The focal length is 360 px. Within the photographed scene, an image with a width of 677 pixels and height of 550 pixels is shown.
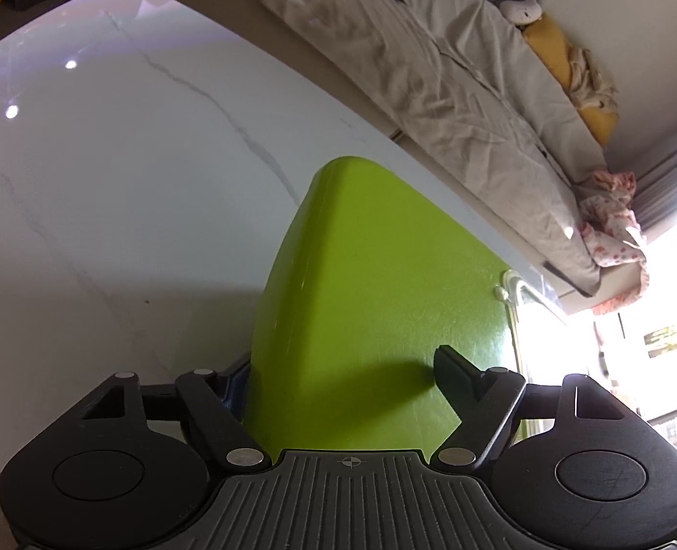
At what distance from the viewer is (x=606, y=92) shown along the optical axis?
1.189 metres

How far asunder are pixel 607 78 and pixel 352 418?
193.2 centimetres

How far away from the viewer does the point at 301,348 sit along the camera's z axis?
0.119 m

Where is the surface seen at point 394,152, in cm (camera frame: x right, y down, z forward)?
(9.0, -19.9, 55.8)

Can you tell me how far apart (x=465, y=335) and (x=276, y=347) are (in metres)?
0.105

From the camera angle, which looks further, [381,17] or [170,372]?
[381,17]

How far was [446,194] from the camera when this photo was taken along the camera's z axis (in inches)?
24.24

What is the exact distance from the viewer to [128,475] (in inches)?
2.00

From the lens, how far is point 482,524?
0.044 m

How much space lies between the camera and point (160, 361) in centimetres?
22.8

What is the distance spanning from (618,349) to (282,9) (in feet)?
9.874

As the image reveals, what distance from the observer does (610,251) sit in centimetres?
113.5

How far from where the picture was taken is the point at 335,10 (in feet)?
2.293

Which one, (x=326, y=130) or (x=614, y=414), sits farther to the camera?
(x=326, y=130)

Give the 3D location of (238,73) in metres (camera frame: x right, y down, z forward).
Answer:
(-0.131, -0.260, 0.404)

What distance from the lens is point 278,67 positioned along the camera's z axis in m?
0.466

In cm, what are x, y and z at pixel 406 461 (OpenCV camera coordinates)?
(1.3, 3.6, 6.2)

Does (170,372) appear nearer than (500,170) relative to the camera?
Yes

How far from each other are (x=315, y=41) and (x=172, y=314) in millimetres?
775

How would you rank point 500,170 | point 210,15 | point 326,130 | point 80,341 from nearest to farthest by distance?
point 80,341 < point 326,130 < point 210,15 < point 500,170

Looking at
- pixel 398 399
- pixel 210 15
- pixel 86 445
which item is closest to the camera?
pixel 86 445

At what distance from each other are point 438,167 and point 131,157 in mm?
901

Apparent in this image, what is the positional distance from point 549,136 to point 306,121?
142.3 centimetres
